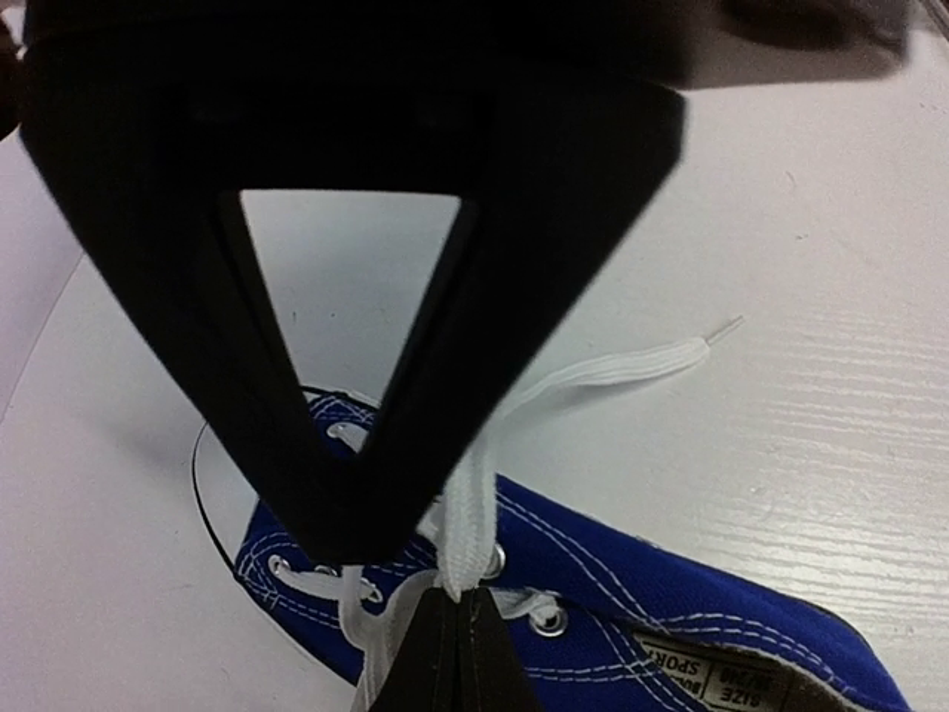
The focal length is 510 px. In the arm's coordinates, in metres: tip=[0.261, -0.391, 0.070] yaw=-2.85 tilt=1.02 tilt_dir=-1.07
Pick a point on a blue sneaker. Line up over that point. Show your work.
Blue sneaker: pixel (601, 629)
Spot straight below the gripper: (528, 607)
Error right in the image ~ 0.026 m
Error up in the image ~ -0.008 m
Image right, in the arm's axes = (cos(yaw), sin(yaw)) = (cos(-2.85), sin(-2.85)) = (-0.958, -0.287)
Image up, in the arm's axes = (-sin(yaw), cos(yaw)) = (0.287, -0.958)
Move = error right * image right + error up * image up = 0.026 * (-0.958, -0.287) + (-0.008) * (0.287, -0.958) = (-0.027, 0.000) m
Target = tip + move = (0.261, -0.391) + (-0.027, 0.000) = (0.234, -0.391) m
Distance to move = sqrt((-0.027)**2 + 0.000**2) = 0.027 m
Lined up before the move (within 0.02 m)? 0.027 >= 0.02, so no
